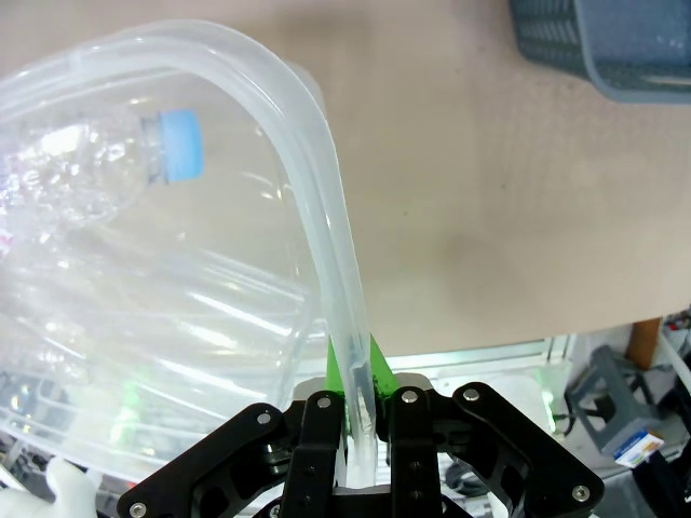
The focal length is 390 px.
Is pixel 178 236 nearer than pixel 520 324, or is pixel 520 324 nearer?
pixel 178 236

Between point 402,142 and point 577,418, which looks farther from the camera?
point 577,418

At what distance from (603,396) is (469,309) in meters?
1.64

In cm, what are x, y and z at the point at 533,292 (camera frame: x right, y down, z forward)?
(18.6, 2.6, 35.8)

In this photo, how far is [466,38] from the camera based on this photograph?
24.8 centimetres

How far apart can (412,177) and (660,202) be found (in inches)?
10.20

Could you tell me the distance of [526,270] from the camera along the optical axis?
34.6 cm

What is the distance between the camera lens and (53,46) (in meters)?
0.25

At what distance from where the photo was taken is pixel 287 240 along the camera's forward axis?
29.8 centimetres

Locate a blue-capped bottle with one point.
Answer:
(162, 152)

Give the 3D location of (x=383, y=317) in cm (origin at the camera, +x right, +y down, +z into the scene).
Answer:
(3.7, 5.0, 38.0)

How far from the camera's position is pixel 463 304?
14.52 inches

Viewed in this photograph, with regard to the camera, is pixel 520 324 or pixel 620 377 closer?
pixel 520 324

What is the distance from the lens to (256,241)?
11.75 inches

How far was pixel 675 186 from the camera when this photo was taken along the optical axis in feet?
0.94

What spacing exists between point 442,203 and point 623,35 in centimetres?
22.5

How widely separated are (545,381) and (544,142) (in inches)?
18.57

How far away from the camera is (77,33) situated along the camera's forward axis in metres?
0.25
